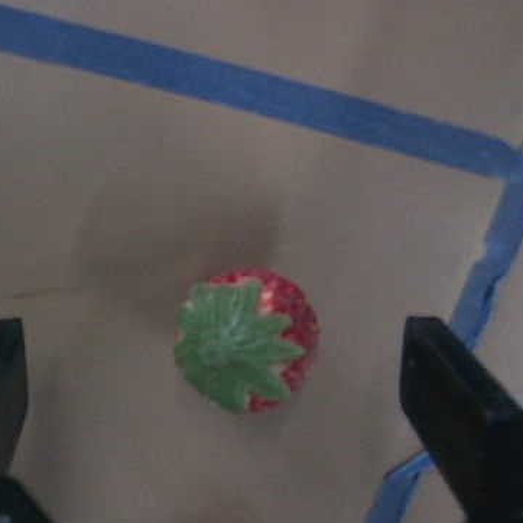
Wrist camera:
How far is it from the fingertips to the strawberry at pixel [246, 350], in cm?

1.8 cm

